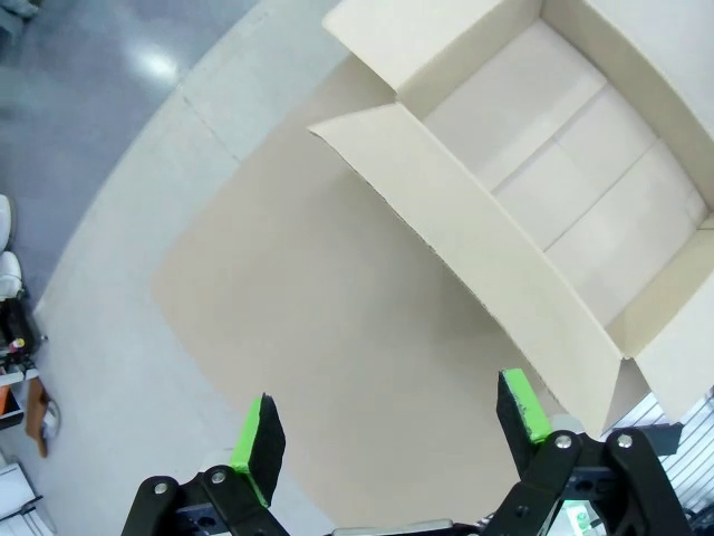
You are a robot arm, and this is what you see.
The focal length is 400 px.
- Could you estimate how far the spot at (87, 154) is from the camera?
A. 181.2 cm
B. 264.7 cm
C. 386.7 cm
D. 565.0 cm
- A.
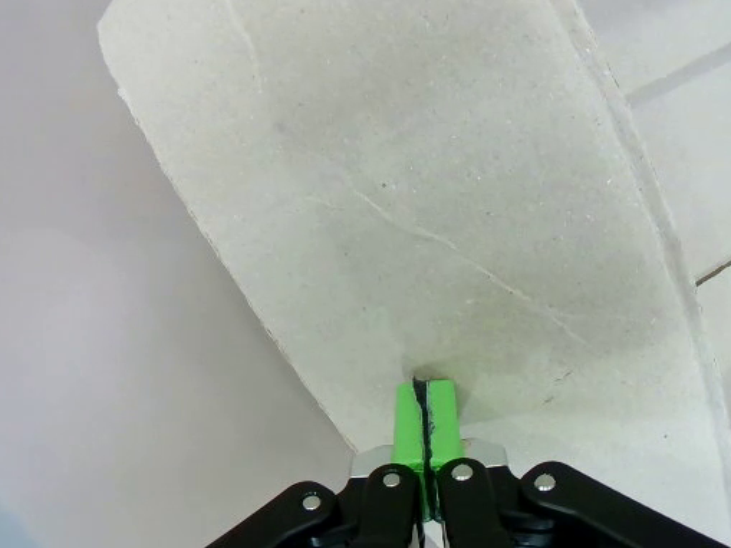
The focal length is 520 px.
- Could you estimate how far the spot at (417, 180) is from the camera?
A. 22.1 cm
B. 12.2 cm
C. 40.1 cm
D. 6.7 cm
- B.
